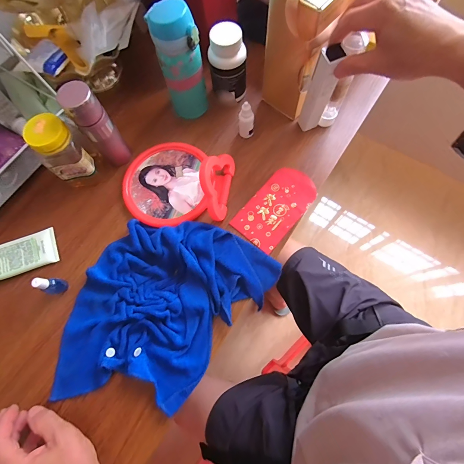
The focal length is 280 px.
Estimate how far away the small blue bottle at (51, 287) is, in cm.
39.7
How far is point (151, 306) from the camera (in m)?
0.38
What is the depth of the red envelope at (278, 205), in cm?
44.5
